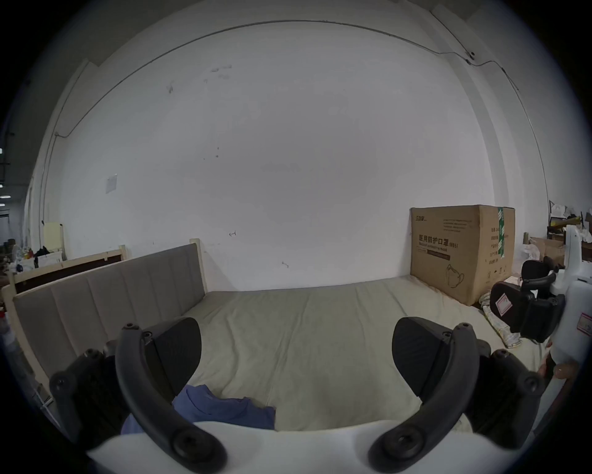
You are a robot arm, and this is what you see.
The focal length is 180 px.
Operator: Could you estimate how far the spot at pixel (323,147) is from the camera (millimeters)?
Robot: 1042 millimeters or so.
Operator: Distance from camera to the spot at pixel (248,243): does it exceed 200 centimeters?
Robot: no
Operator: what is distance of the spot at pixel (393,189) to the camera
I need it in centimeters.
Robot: Looks like 107.7 centimeters.
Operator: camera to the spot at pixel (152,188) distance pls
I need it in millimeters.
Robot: I'd say 1050 millimeters.
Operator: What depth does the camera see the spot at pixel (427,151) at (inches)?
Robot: That's 40.8 inches.
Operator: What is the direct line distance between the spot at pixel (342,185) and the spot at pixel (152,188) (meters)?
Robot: Just about 1.439 meters.
